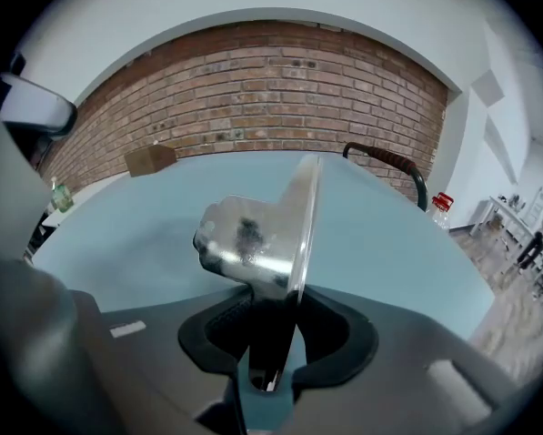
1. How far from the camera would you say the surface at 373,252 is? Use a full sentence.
In camera coordinates, the surface at 373,252 has a depth of 5.7 inches.
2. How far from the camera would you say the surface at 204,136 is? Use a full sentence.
In camera coordinates, the surface at 204,136 has a depth of 24.2 inches.
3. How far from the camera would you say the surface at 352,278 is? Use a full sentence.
In camera coordinates, the surface at 352,278 has a depth of 4.8 inches.
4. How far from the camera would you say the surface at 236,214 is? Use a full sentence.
In camera coordinates, the surface at 236,214 has a depth of 3.9 inches.
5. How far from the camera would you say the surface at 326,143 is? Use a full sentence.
In camera coordinates, the surface at 326,143 has a depth of 24.9 inches.
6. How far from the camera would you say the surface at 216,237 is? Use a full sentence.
In camera coordinates, the surface at 216,237 has a depth of 3.8 inches.
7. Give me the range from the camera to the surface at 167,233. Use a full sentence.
The surface at 167,233 is at a depth of 7.3 inches.
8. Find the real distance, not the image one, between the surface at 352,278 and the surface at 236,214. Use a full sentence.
The surface at 352,278 and the surface at 236,214 are 5.1 inches apart.
